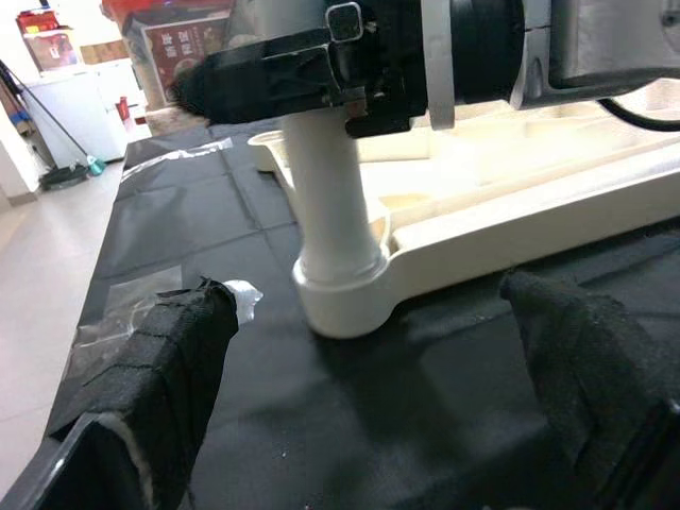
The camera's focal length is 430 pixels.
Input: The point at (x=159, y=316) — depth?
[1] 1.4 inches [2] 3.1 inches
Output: 2
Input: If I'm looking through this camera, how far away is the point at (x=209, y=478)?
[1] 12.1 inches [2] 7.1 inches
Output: 2
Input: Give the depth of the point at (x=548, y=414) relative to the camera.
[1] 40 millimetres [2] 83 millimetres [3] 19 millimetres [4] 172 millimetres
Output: 2
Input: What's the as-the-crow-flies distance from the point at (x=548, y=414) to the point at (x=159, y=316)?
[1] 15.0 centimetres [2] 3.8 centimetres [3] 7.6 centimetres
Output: 3
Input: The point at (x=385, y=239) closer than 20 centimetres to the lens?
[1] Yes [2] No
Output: 2
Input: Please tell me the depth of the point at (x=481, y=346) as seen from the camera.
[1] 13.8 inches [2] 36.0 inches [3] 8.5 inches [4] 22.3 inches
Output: 3
